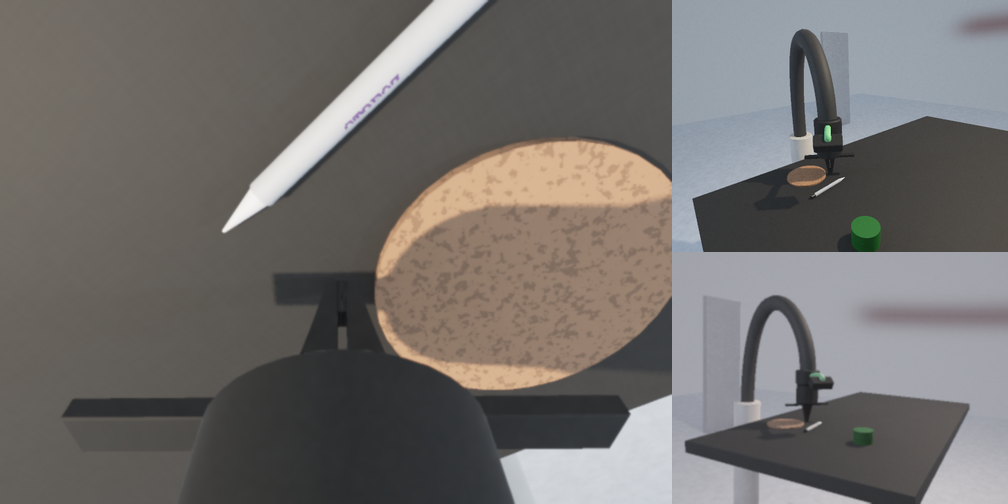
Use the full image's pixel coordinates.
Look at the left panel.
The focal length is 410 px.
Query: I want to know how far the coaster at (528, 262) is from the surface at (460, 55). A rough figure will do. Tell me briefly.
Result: Just about 7 cm.
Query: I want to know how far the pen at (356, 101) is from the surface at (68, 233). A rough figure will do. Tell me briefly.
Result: Just about 10 cm.
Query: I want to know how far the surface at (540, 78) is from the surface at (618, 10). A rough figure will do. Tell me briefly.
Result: Just about 2 cm.
